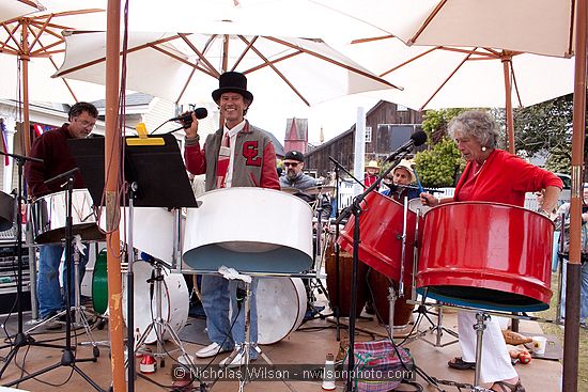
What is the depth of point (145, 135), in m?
1.714
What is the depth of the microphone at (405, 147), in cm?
213.3
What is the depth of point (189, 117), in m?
2.072
